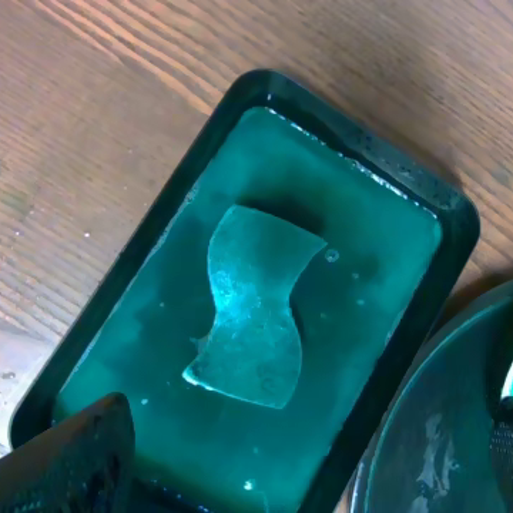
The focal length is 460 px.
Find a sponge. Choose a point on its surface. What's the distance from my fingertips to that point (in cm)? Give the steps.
Where the fingertips would meet: pixel (307, 421), depth ≈ 9.5 cm
Sponge: pixel (257, 308), depth ≈ 29.0 cm
Forward = object depth − fingertip depth = 29.0 − 9.5 = 19.5 cm
Right of the fingertips ≈ -3.4 cm
Down from the fingertips ≈ -0.2 cm
Straight-line distance = √(forward² + right² + down²) = √(19.5² + (-3.4)² + (-0.2)²) = 19.8 cm
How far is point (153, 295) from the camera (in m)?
0.303
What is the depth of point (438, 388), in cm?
33.1
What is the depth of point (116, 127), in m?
0.309
